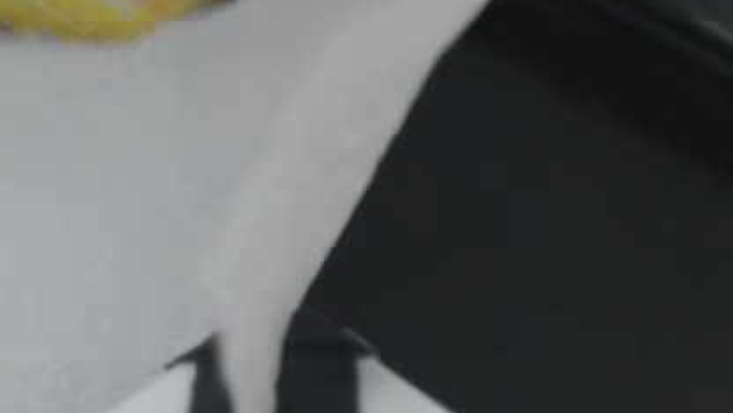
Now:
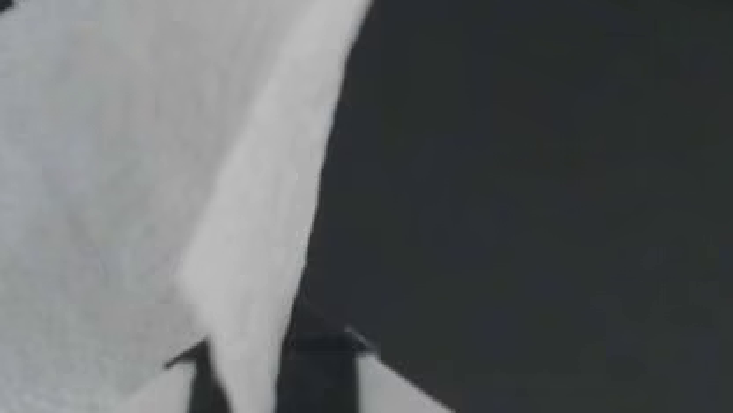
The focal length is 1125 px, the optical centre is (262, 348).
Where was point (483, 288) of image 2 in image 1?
[544, 243]
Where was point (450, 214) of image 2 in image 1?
[524, 206]
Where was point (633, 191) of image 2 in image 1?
[626, 210]
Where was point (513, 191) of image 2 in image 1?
[559, 200]
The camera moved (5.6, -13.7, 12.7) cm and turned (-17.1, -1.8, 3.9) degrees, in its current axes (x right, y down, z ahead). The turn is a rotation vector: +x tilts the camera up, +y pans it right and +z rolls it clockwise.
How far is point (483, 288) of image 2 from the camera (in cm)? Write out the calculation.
In image 1: (544, 243)
Lens distortion: small
With the camera's turn undone = (544, 243) rotated by (17.1, 1.8, -3.9) degrees = (586, -142)
Parallax in y = -142 - 288 = -430 px
Pixels from centre = -142 - 348 = -490 px
Depth = (focal length * move down - pixels from centre * move ahead) / parallax = (1125 * (-13.7) - (-490) * 12.7) / (-430) = (-15412.5 - (-6223)) / (-430) = -9189.5 / (-430) = 21.4 cm
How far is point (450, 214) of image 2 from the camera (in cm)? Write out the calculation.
In image 1: (524, 206)
Lens distortion: small
With the camera's turn undone = (524, 206) rotated by (17.1, 1.8, -3.9) degrees = (564, -184)
Parallax in y = -184 - 214 = -398 px
Pixels from centre = -184 - 348 = -532 px
Depth = (focal length * move down - pixels from centre * move ahead) / parallax = (1125 * (-13.7) - (-532) * 12.7) / (-398) = (-15412.5 - (-6756.4)) / (-398) = -8656.1 / (-398) = 21.7 cm
